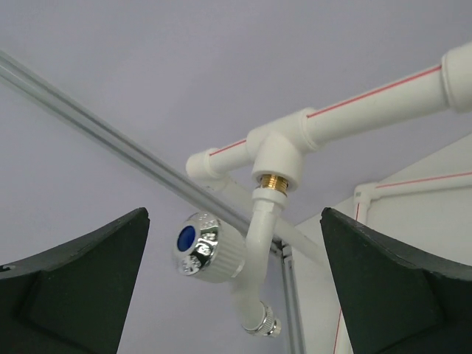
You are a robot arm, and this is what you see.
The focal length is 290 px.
1. In the photo, does the chrome handle located at column 200, row 247 appear to the left of the hand? Format: JSON
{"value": true}
2. You're trying to reach the white faucet located at column 254, row 243. Move left or right? Format: JSON
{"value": "right"}
3. Tell me the sideways offset of the white tee fitting located at column 276, row 151 relative to the end effector. Report lengths in cm. Format: JSON Count right as positive.
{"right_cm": 3.1}
4. how far in front of the tool tip is the white faucet located at column 254, row 243, along the approach
Report lengths in cm. Format: JSON
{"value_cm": 1.1}
5. Would moving the gripper 5.5 cm in its pointing direction leave it still before the white tee fitting located at column 276, row 151? Format: JSON
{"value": true}
